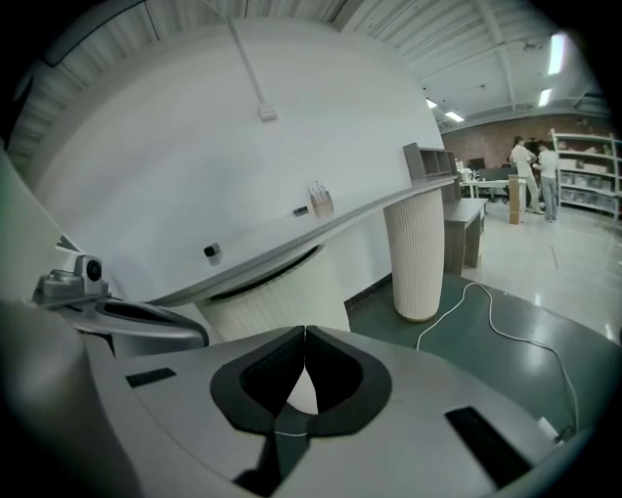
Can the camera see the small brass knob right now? no
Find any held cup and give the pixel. This photo doesn't show any held cup.
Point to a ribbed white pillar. (x=417, y=253)
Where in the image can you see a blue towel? I can't answer that: there isn't a blue towel in the photo.
